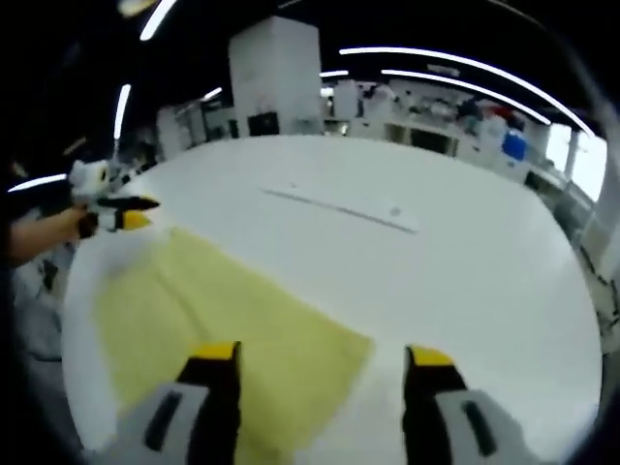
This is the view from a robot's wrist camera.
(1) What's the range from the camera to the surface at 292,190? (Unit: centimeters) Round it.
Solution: Measured from the camera, the surface at 292,190 is 38 cm away.
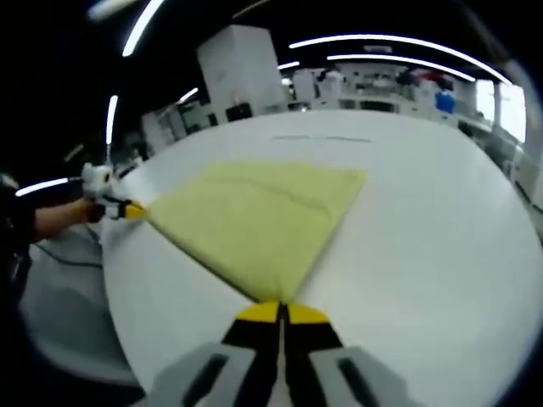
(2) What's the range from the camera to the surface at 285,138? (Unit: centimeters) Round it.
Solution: Measured from the camera, the surface at 285,138 is 49 cm away.
